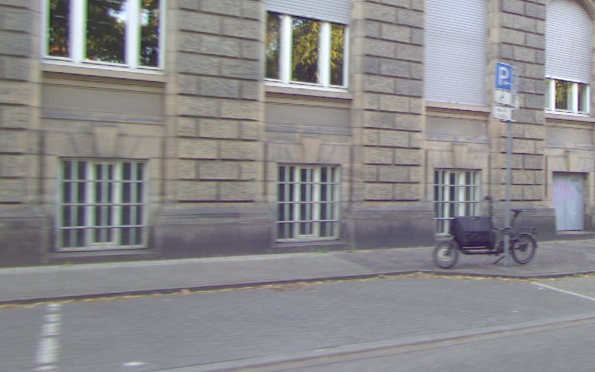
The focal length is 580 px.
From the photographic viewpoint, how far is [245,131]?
34.5 ft

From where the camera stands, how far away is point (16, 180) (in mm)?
9301

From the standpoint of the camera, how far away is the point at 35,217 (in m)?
9.35

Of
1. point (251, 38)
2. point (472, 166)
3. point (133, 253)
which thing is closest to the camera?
point (133, 253)

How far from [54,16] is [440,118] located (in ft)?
33.5

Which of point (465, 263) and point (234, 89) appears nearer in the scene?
point (465, 263)

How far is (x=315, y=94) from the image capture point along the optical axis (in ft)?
36.7

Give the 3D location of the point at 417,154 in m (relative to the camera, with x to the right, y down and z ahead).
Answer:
(2.50, -0.63, 11.84)

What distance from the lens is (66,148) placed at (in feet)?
31.7

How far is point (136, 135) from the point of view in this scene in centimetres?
1007

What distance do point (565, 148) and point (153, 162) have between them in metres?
9.56

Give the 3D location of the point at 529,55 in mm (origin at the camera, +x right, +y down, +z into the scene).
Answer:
(5438, -2964, 12968)

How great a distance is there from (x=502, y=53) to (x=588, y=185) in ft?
14.0

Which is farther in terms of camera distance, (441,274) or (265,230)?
(265,230)

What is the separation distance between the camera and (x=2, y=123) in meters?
9.20

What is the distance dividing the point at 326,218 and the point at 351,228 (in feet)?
1.76

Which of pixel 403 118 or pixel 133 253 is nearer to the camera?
pixel 133 253

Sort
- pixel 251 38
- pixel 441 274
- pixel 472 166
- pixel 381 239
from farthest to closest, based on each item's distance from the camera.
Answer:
pixel 472 166, pixel 381 239, pixel 251 38, pixel 441 274

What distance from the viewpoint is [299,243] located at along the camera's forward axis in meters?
10.8

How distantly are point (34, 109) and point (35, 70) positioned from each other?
0.58 metres

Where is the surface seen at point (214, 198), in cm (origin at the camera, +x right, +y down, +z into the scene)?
(-138, 20, 1040)

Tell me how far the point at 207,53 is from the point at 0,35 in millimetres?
2953

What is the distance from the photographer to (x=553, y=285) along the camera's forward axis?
809 cm
